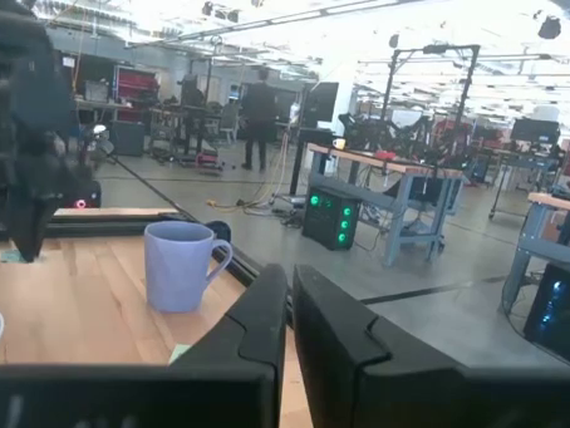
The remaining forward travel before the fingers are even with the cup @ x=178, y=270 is 13.9 inches.
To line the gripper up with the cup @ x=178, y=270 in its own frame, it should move 3.9 inches left and 6.7 inches down.
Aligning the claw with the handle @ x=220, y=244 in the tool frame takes 2.0 inches left and 6.3 inches down.
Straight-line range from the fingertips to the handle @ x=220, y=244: 17.4 inches.
